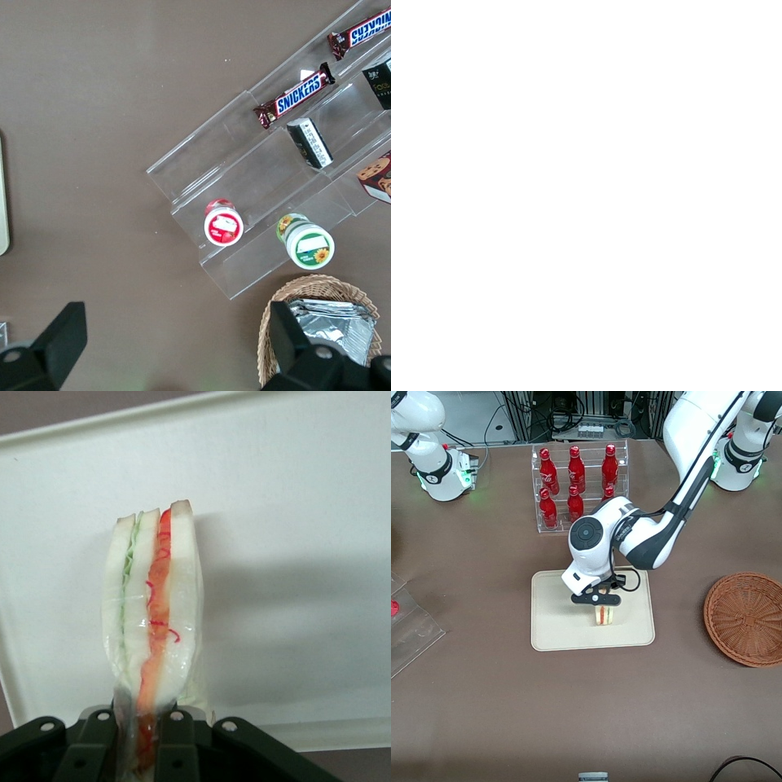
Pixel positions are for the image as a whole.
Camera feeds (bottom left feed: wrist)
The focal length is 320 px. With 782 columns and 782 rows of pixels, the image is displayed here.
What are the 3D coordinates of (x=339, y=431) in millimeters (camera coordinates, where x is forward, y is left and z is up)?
(216, -95, 102)

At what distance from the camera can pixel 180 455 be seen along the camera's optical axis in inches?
8.72

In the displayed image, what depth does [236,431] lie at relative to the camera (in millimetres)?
217

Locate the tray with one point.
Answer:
(317, 554)

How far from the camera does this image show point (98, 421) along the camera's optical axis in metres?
0.219

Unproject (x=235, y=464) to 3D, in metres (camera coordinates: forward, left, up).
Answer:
(0.222, -0.027, 0.084)

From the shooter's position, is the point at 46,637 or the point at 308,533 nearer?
the point at 308,533

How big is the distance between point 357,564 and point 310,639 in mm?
65

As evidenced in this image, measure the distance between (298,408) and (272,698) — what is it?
0.212 m

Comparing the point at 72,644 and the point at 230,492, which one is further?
the point at 72,644

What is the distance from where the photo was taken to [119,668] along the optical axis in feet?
0.434

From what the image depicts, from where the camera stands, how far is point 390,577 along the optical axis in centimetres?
23.5

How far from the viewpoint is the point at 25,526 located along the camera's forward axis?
9.26 inches

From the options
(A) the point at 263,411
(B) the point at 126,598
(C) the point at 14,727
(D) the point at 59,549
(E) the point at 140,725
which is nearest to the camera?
(E) the point at 140,725

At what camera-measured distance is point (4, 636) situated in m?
0.254

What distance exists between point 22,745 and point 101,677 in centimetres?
16.8

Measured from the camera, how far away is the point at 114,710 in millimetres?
121

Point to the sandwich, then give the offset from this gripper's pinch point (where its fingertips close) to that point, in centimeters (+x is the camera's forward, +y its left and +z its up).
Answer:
[152,610], offset (-2.0, -0.4, 4.4)

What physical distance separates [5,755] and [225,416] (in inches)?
8.73
